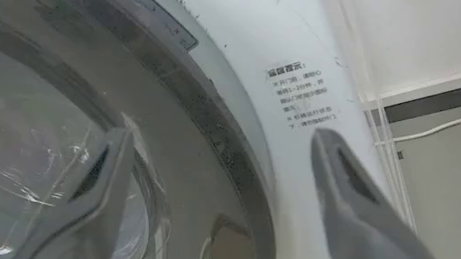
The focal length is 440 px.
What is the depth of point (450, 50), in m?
0.772
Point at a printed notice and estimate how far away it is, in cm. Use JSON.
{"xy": [295, 80], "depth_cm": 25.4}
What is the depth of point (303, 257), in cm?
34.8
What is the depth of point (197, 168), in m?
0.253
